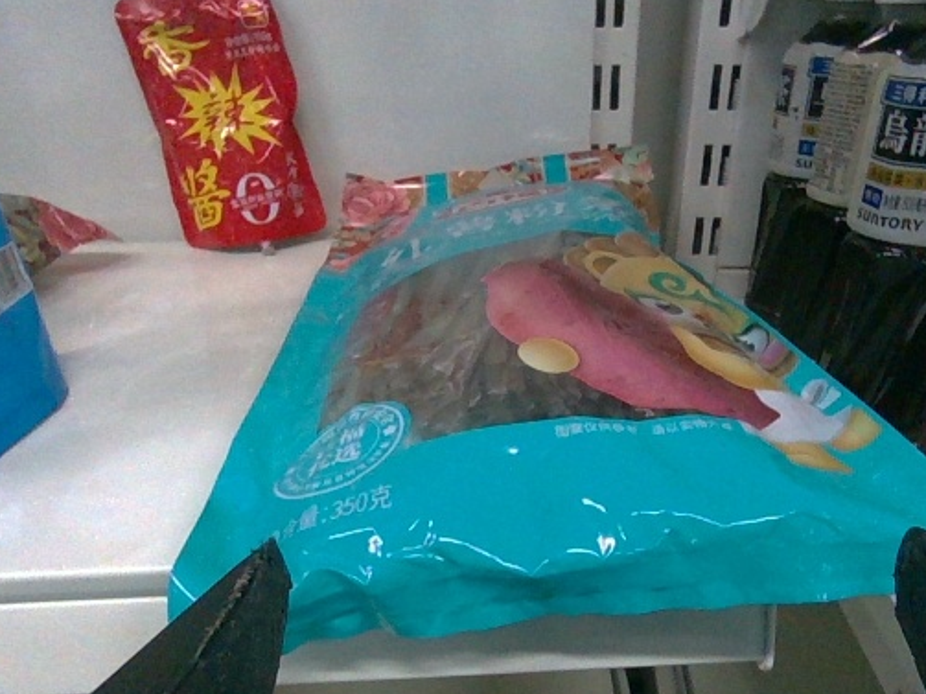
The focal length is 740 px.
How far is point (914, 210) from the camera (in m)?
0.316
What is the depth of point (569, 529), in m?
0.178
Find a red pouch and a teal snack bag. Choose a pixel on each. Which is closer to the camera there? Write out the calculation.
Red pouch: at (219, 109), depth ≈ 44.5 cm
Teal snack bag: at (558, 413), depth ≈ 21.2 cm
Depths: 21.2 < 44.5
Answer: teal snack bag
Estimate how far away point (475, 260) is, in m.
0.320
